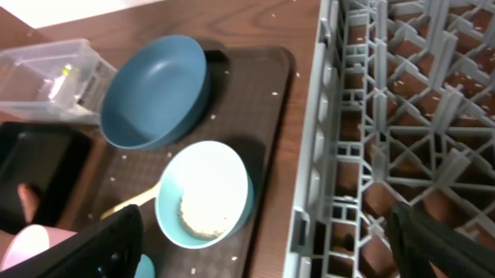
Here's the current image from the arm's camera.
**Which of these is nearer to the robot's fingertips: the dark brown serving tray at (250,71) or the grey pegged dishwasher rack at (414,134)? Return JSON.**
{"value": "grey pegged dishwasher rack"}

